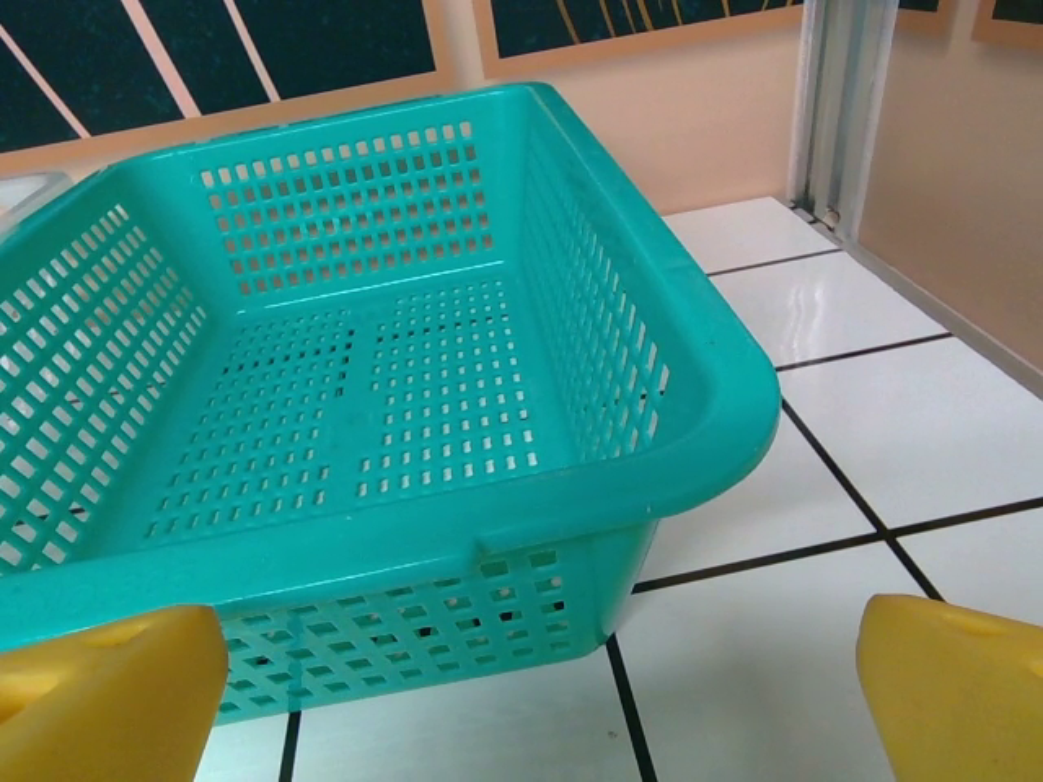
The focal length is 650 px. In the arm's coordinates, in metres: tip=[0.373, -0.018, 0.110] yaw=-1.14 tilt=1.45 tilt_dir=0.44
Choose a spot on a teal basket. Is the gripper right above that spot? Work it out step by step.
Teal basket: pixel (370, 383)
Going straight down, the gripper lands: below the picture
Gap right in the picture ~ -0.092 m
Gap up in the picture ~ 0.221 m
Picture right, in the arm's axes = (cos(yaw), sin(yaw)) = (cos(-1.14), sin(-1.14)) = (0.418, -0.909)
Picture up, in the arm's axes = (-sin(yaw), cos(yaw)) = (0.909, 0.418)
Move = gap right * picture right + gap up * picture up = -0.092 * (0.418, -0.909) + 0.221 * (0.909, 0.418) = (0.162, 0.176) m
New position = tip + move = (0.373, -0.018) + (0.162, 0.176) = (0.535, 0.158) m
Length of the move = sqrt(0.162**2 + 0.176**2) = 0.239 m
Lined up (within 0.02 m)? 0.239 >= 0.02, so no
